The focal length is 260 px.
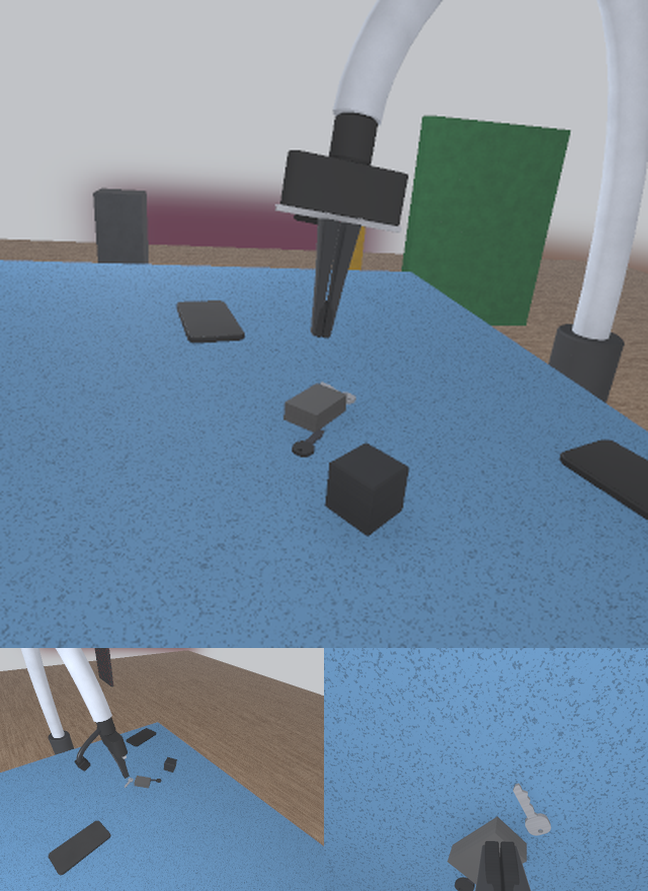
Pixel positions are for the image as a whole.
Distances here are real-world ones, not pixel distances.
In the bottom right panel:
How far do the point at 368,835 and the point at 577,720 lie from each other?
0.675 ft

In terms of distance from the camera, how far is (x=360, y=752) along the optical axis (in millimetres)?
195

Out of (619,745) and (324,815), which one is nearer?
(619,745)

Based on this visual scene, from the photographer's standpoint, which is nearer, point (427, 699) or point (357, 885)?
point (427, 699)

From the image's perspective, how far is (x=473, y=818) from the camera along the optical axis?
214 millimetres

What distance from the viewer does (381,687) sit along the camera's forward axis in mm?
168

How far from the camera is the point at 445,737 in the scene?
0.180 m

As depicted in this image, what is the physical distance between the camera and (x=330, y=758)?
202 millimetres

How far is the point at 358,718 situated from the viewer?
181 millimetres

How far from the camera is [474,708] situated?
16.7 centimetres

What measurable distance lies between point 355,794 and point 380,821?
1.29 inches

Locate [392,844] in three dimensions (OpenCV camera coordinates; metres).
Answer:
(-0.088, 0.070, 0.243)

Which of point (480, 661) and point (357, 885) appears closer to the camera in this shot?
point (480, 661)

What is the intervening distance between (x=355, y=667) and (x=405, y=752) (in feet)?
0.207

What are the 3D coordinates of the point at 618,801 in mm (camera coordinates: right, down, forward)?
(94, 23, 188)

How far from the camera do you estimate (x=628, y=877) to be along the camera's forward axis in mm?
224

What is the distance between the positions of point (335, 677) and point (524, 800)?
154mm
